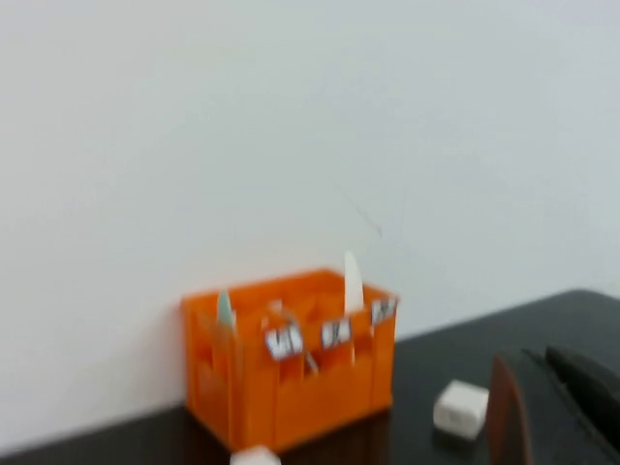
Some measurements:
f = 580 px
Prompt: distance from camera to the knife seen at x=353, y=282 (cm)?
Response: About 62.4 centimetres.

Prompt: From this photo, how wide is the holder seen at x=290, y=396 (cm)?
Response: About 21.8 centimetres.

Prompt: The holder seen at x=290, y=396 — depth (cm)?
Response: The depth is 55.7 centimetres.

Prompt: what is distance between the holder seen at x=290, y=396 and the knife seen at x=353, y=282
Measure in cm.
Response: Somewhere around 14.0 centimetres.

